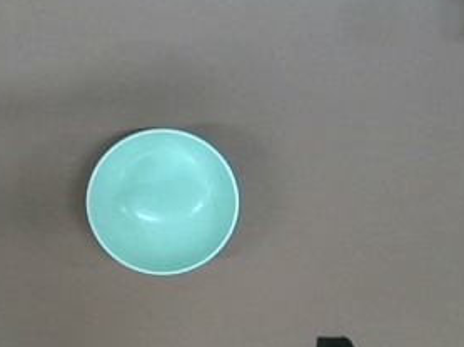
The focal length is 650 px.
<question>Give me the depth of the green bowl at x=162, y=192. [mm] Leave out the unit.</question>
<answer>616</answer>
<question>Could you tell me the width of the green bowl at x=162, y=192? [mm] Leave out the unit.</question>
<answer>138</answer>
